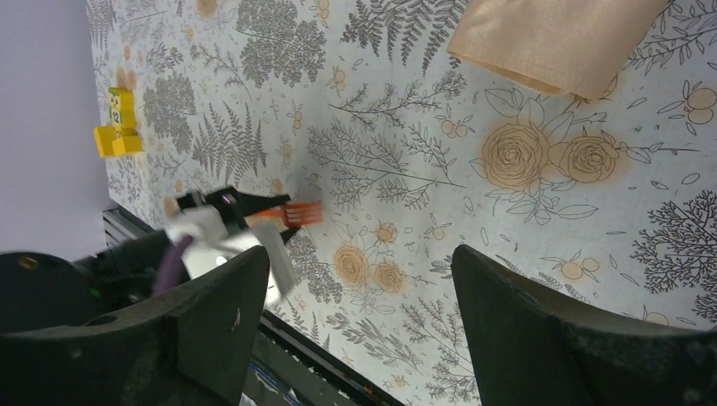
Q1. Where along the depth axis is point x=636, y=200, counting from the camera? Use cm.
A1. It's roughly 19.3 cm from the lens.

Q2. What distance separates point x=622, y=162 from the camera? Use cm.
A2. It's about 19.3 cm away.

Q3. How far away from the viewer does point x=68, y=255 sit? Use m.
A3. 0.737 m from the camera.

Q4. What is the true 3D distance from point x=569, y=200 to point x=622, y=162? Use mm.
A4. Around 33 mm, point to point.

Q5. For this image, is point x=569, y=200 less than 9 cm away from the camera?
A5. No

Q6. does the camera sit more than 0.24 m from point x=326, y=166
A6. Yes

